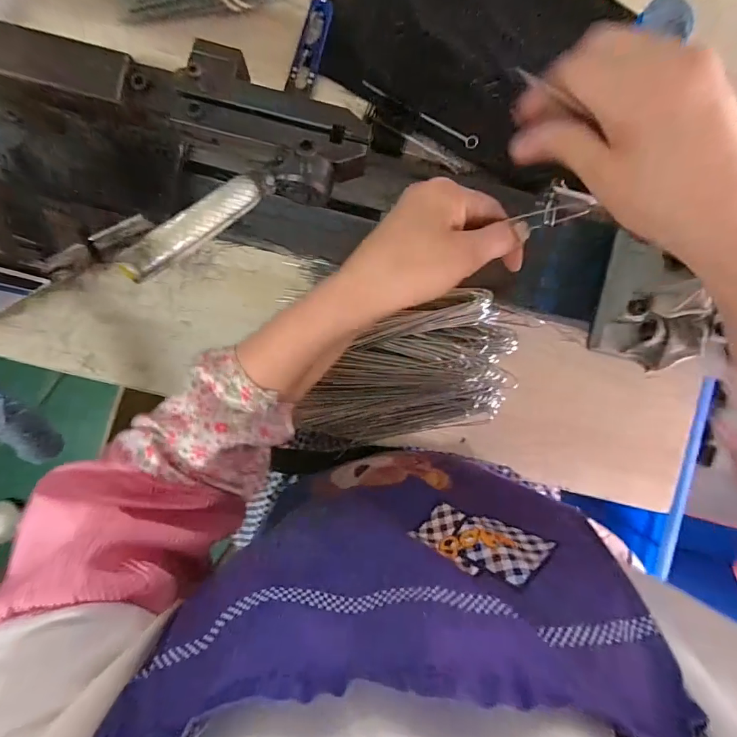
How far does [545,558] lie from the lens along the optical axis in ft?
0.72

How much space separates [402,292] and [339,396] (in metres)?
0.17

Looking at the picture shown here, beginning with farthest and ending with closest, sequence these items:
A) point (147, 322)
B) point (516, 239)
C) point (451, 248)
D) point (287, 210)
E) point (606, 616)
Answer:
point (147, 322), point (287, 210), point (516, 239), point (451, 248), point (606, 616)

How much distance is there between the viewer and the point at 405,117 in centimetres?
38.2

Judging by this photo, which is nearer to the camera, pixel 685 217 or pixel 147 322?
pixel 685 217

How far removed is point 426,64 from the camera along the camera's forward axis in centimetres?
38.4

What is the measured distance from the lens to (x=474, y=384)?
36.1 centimetres

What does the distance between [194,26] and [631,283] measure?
45.4cm

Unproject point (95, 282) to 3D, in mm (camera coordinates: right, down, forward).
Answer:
(-260, -83, 392)

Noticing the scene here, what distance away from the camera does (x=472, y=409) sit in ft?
1.26

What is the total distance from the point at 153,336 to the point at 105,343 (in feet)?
0.16

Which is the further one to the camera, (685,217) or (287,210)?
(287,210)

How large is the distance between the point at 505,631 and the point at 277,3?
511 millimetres

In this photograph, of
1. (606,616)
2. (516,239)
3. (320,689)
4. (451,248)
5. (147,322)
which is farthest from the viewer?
(147,322)

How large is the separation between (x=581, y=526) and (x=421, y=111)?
373mm

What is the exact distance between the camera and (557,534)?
0.24 meters

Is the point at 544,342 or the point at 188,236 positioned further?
the point at 544,342

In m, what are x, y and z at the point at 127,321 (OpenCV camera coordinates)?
(-0.230, -0.046, 0.394)

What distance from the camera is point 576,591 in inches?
7.92

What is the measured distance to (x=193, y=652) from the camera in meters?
0.18

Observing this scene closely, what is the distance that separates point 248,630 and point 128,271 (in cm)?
16.8

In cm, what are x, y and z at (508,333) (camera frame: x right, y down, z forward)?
(12.5, -3.2, 36.7)

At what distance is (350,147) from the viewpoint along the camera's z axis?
9.34 inches
